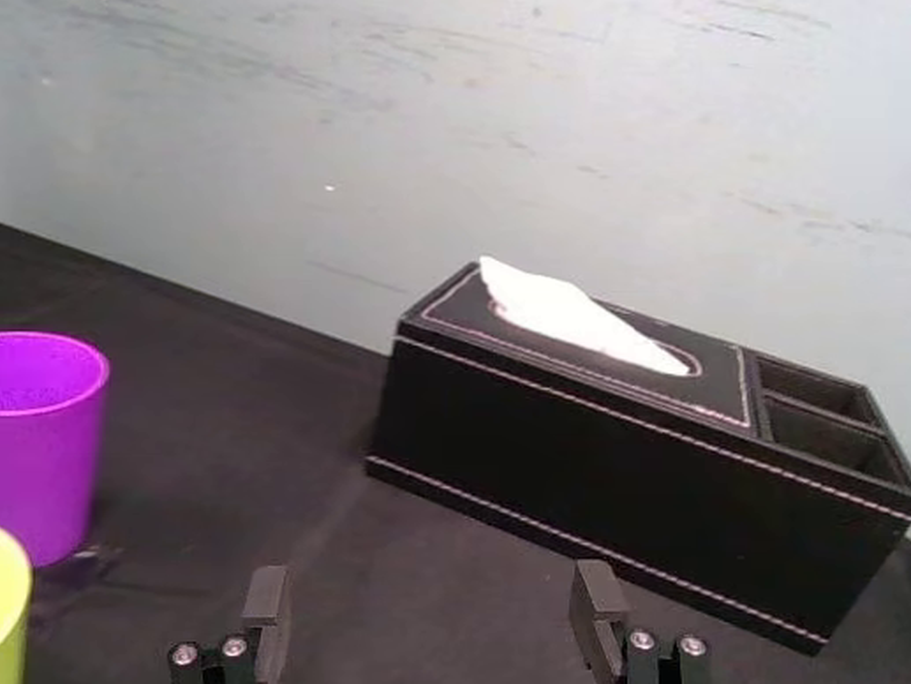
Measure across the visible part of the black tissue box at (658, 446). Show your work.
Real size ~ 23.3 cm
Edges: (396, 339), (895, 544)
Apparent size = sqrt((895 - 396)**2 + (544 - 339)**2) = 539 px
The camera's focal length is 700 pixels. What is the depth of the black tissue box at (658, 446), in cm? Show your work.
Distance = focal length * real size / apparent size = 700 * 23.3 / 539 = 30.3 cm
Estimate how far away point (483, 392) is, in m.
0.335
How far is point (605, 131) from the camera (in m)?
0.629
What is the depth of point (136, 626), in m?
0.267
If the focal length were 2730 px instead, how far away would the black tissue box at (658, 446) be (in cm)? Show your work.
Distance = focal length * real size / apparent size = 2730 * 23.3 / 539 = 118.0 cm
